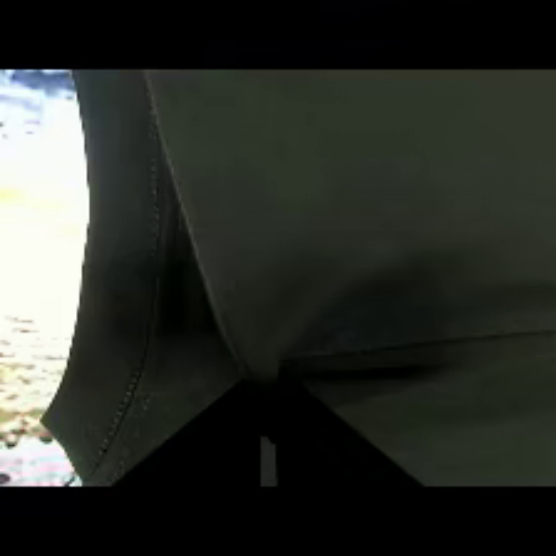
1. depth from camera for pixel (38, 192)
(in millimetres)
206 millimetres
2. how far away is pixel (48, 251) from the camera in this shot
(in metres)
0.212 metres
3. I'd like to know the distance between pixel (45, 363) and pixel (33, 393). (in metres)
0.014 metres
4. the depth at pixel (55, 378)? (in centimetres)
22.5 centimetres
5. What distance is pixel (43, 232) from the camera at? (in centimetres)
21.0 centimetres
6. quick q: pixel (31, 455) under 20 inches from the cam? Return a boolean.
true
